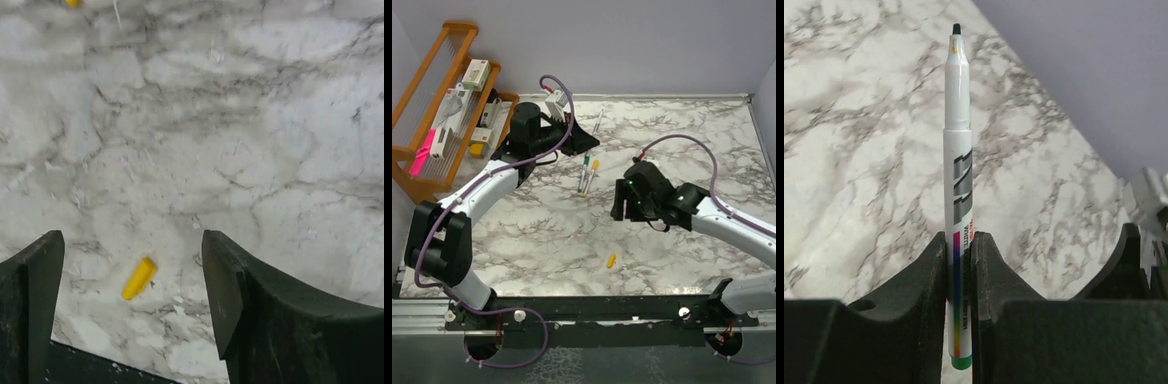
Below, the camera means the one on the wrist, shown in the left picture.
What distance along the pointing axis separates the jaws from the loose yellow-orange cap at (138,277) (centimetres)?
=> That'd be 5.0 centimetres.
